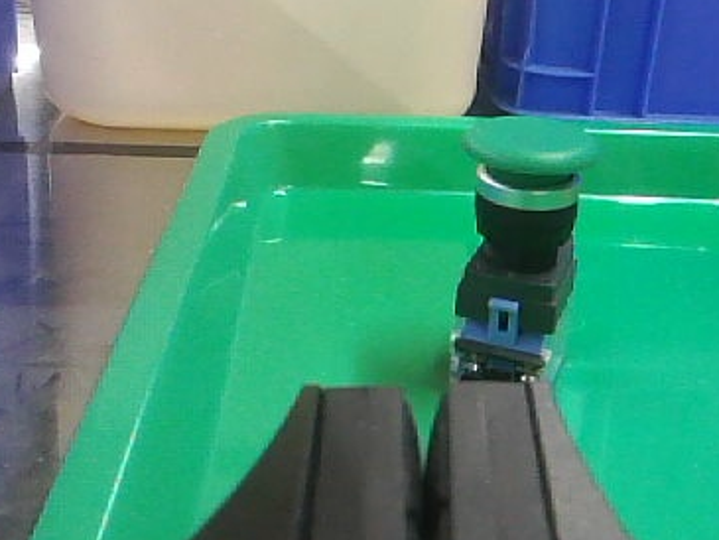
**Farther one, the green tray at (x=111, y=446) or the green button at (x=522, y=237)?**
the green button

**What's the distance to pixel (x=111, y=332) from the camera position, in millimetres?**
311 millimetres

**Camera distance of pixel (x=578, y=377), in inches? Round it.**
12 inches

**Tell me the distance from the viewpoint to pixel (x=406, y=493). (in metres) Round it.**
0.09 metres

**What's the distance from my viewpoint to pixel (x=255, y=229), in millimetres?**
380 millimetres

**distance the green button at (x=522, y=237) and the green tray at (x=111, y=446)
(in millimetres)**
115 millimetres

